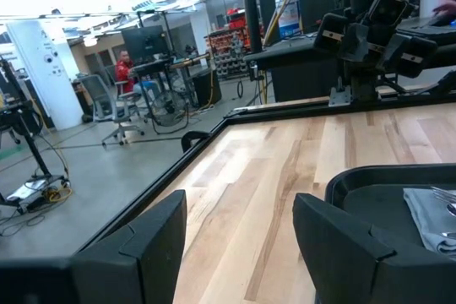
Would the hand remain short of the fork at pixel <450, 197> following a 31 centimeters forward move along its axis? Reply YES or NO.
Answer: NO
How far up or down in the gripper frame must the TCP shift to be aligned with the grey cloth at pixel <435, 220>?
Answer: The gripper should go 0.111 meters down.
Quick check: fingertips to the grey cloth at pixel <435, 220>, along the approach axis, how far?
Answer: 0.154 meters more.
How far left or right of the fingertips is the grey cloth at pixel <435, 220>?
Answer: I'd say 0.227 meters to the right.
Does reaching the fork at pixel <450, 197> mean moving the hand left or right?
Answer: For the fork at pixel <450, 197>, it's right.
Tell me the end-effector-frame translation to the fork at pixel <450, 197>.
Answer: Move the gripper 0.261 meters to the right, 0.098 meters down and 0.181 meters forward.
